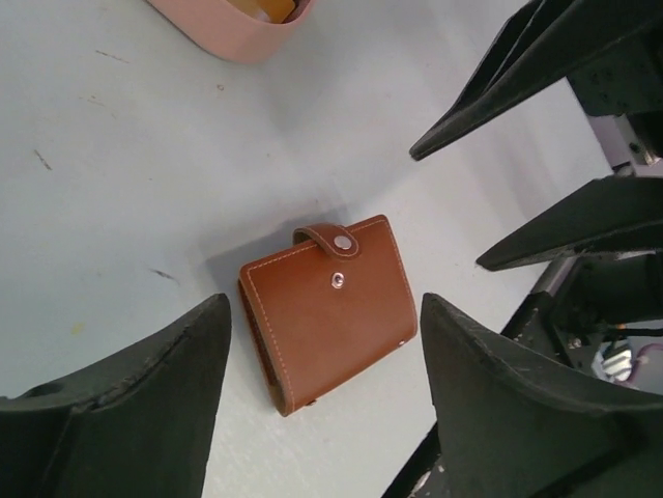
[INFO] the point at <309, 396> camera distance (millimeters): 222
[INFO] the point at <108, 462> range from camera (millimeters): 67
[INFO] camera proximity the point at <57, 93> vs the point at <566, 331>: point at <57, 93>
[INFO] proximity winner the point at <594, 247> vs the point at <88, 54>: point at <594, 247>
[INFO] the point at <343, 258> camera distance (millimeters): 235
